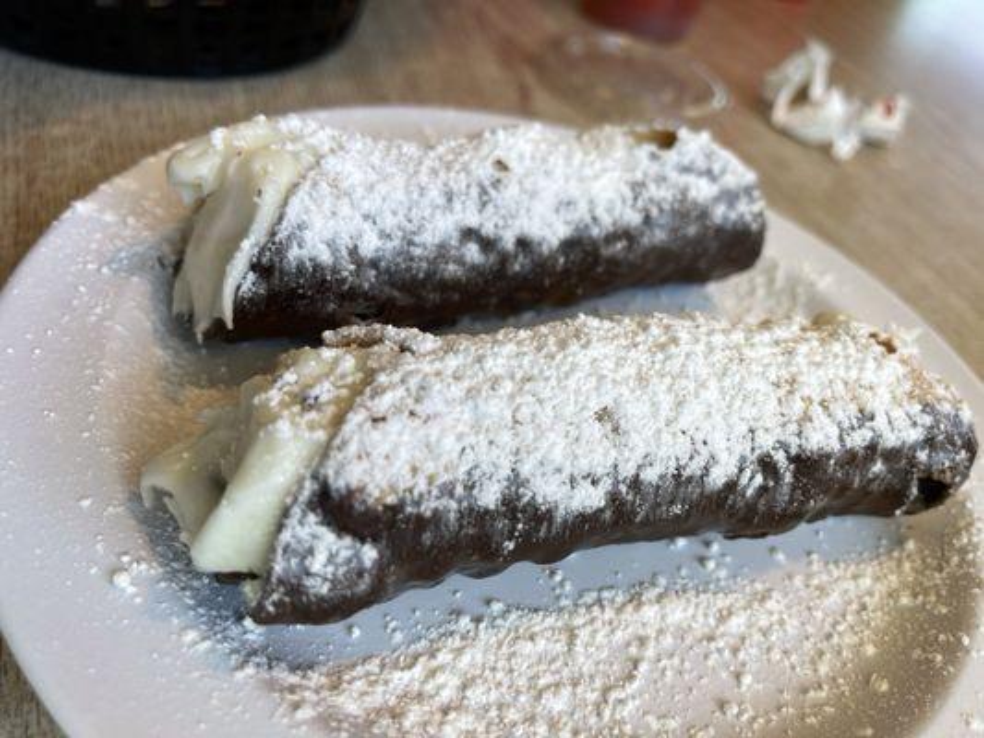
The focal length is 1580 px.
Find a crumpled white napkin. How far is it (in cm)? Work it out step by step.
Pixel: (828, 106)
Edges: (765, 78), (896, 137)
Span in pixels = √((896 - 765)² + (137 - 78)²) = 144 px
True span ≈ 4.3 cm
Depth = focal length × true span / span in pixels = 1580 × 4.3 / 144 = 47.2 cm
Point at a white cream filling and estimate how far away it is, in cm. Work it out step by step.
Pixel: (255, 458)
Edges: (185, 541), (346, 349)
Span in pixels = √((346 - 185)² + (541 - 349)²) = 251 px
True span ≈ 4.0 cm
Depth = focal length × true span / span in pixels = 1580 × 4.0 / 251 = 25.2 cm
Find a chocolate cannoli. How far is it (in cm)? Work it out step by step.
Pixel: (547, 449)
Edges: (148, 493), (960, 404)
Span in pixels = √((960 - 148)² + (493 - 404)²) = 817 px
True span ≈ 13.7 cm
Depth = focal length × true span / span in pixels = 1580 × 13.7 / 817 = 26.5 cm
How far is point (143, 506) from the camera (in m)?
0.26
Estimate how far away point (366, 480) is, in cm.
24.9
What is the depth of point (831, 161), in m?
0.46
